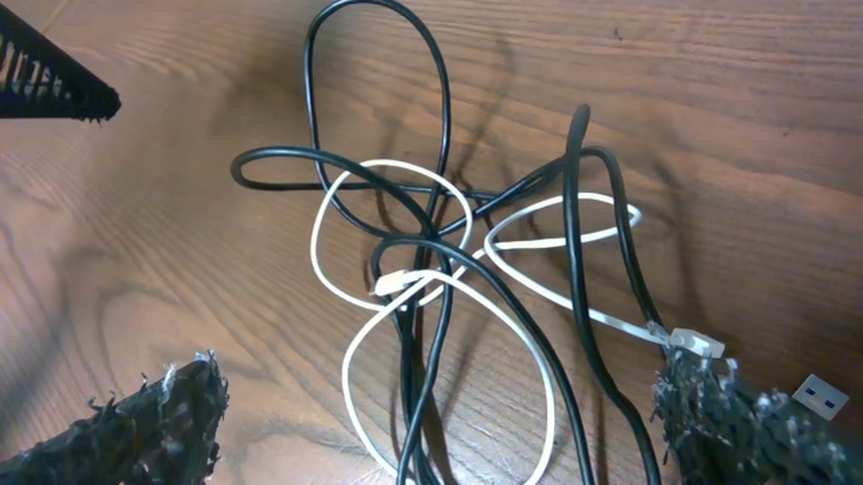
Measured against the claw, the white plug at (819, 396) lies right.
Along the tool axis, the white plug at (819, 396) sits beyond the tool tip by 0.050 m.
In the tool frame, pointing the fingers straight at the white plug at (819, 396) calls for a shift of 0.143 m to the right and 0.047 m down.
